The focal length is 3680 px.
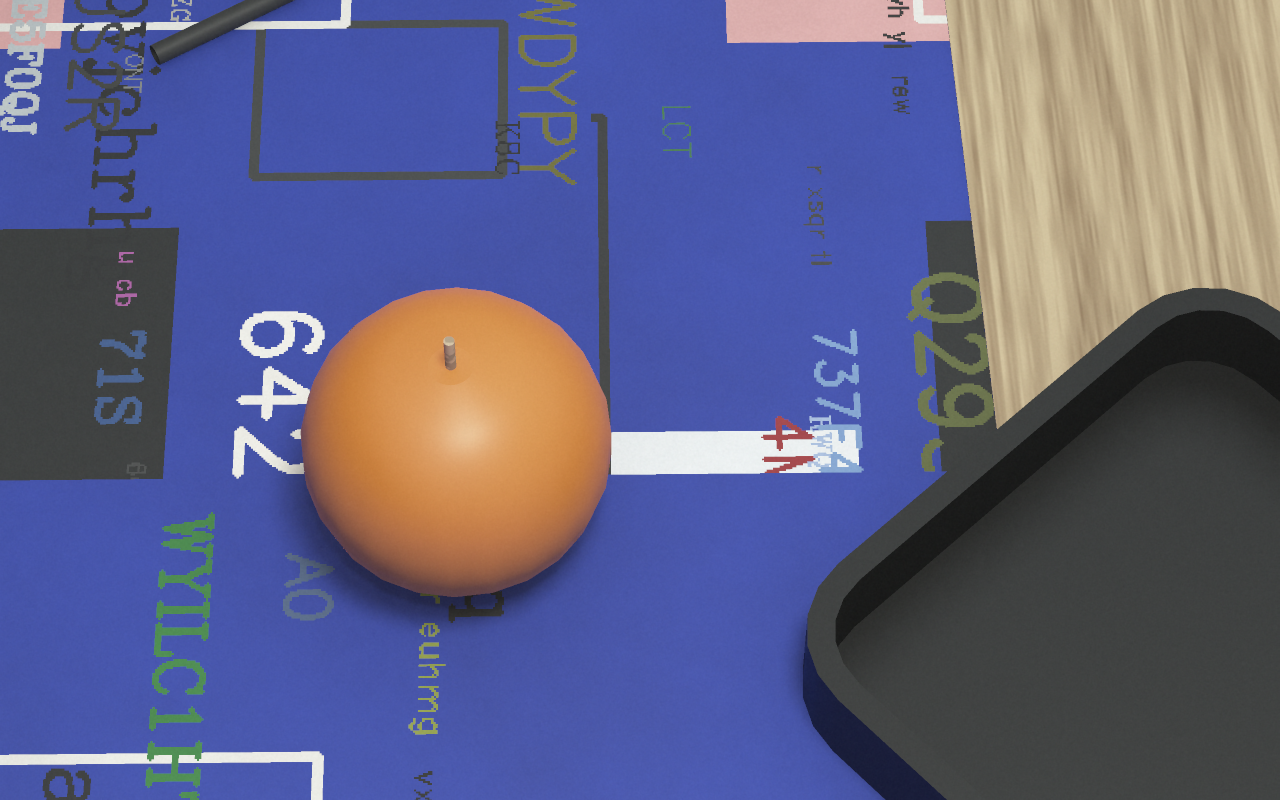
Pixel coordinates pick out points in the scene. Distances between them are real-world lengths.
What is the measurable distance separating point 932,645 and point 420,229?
17.2cm

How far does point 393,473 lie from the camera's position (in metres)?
0.819

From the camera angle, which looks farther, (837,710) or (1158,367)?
(1158,367)

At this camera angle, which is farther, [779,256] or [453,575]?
[779,256]

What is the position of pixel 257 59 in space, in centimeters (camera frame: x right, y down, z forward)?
(-9.9, -8.8, 95.1)

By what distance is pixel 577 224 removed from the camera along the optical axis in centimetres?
92.4

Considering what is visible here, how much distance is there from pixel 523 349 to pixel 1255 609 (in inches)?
7.22

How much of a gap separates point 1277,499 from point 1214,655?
46 mm

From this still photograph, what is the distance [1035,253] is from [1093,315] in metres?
0.023

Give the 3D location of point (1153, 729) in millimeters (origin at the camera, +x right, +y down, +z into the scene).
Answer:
(118, 76, 845)

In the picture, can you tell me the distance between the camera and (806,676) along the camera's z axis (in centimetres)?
84.2

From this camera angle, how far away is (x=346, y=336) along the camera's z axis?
845 mm

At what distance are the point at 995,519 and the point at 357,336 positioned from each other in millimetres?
159

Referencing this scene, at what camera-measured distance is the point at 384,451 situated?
0.819m

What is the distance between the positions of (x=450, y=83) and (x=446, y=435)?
0.518 feet

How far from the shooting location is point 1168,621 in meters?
0.860

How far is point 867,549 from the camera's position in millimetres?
844

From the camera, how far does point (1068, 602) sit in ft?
2.831

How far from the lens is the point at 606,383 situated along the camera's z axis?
0.899 m

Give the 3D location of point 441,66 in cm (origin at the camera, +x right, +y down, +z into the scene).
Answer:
(-5.1, -8.6, 95.0)
